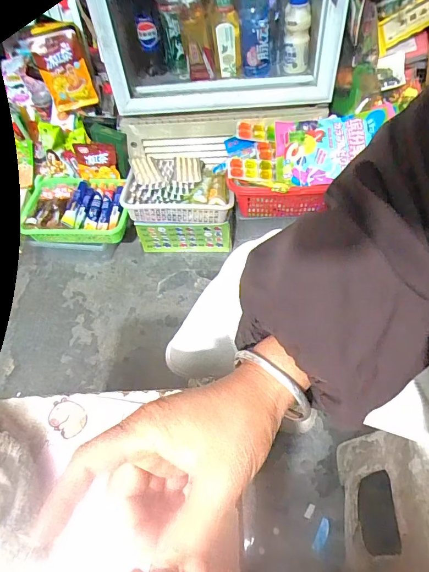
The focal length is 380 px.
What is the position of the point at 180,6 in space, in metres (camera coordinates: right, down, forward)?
(-0.074, -0.615, 0.826)

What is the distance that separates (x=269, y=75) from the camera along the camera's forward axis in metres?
0.901

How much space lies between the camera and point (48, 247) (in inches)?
38.37

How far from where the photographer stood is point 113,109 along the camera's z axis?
96.0 cm

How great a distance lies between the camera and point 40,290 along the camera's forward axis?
0.960 meters

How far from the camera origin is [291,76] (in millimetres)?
889

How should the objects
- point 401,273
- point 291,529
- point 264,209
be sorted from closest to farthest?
point 401,273 < point 291,529 < point 264,209

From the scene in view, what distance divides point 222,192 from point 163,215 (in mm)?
158

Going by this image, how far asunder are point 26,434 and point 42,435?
14 millimetres

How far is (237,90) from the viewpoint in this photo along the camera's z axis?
0.883 metres

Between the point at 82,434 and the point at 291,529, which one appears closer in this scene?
the point at 82,434

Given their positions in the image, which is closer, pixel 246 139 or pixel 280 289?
pixel 280 289

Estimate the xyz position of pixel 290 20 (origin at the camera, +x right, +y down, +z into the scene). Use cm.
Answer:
(16.8, -58.5, 82.7)

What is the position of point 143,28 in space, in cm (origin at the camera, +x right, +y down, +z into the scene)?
(-16.4, -59.2, 86.2)

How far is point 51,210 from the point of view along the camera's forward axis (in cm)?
93.9

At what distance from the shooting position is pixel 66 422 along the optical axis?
13.29 inches

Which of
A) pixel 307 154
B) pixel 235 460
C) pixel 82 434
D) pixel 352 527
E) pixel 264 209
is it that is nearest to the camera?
pixel 235 460

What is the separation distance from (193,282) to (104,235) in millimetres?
246

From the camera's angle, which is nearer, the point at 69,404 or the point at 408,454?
the point at 69,404

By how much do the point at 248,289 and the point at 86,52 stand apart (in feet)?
2.975

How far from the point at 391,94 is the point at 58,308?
0.974 metres

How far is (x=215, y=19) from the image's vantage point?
0.846 metres

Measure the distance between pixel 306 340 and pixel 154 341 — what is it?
668mm
